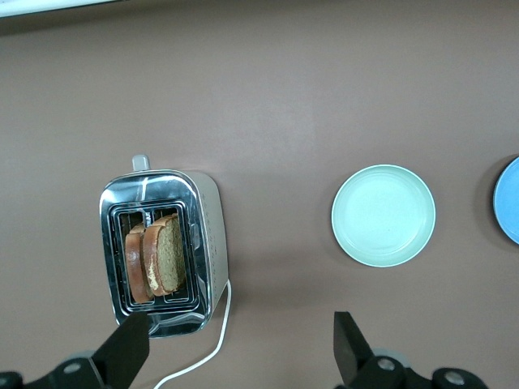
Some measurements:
sideways + vertical offset from gripper axis to the toaster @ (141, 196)
[m] Digits only. Positive means right and up.
Answer:
[-0.164, 0.039]
Find: distance between gripper tips and the slice @ (165, 265). [m] Digits only.
Answer:
0.300
How much more forward travel do the fingers need to be level with the toaster in m? Digits only.
Answer:
0.291
